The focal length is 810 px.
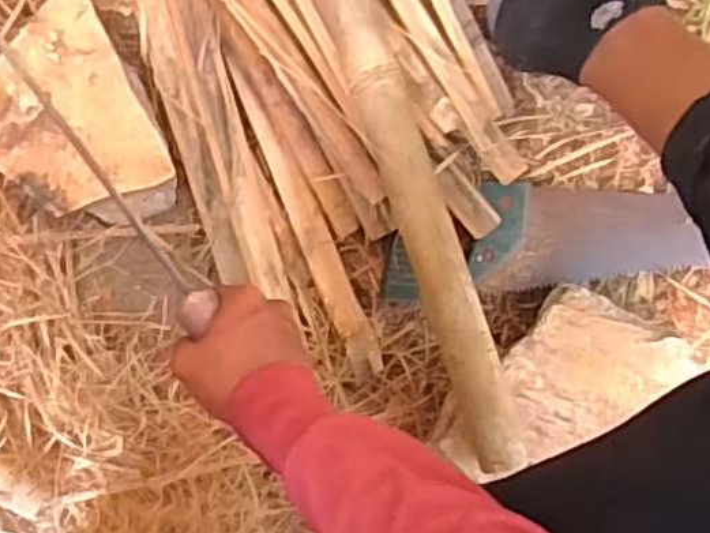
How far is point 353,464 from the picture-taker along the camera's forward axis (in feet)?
1.35

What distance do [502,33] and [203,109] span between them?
0.24 metres

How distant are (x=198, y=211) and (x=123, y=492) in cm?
23.4

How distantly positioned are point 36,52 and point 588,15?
1.383 ft

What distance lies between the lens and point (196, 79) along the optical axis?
0.65 m

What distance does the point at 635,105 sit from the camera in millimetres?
562

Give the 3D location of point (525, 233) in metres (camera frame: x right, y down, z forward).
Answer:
(0.139, -0.025, 0.690)

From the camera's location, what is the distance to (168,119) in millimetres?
659

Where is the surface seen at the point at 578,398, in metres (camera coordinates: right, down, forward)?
(0.175, 0.106, 0.651)

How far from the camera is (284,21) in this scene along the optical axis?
64.1 centimetres

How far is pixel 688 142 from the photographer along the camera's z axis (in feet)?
1.63

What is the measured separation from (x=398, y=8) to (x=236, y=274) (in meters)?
0.25

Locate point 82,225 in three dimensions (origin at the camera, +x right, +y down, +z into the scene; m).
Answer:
(-0.222, -0.032, 0.644)

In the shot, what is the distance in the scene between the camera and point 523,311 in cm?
72.1

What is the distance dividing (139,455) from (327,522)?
0.28 m

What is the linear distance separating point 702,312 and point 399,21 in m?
0.36

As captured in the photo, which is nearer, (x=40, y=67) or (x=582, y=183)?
(x=40, y=67)

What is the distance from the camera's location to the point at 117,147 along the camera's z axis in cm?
64.1

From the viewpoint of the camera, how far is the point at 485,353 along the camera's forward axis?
1.976 feet
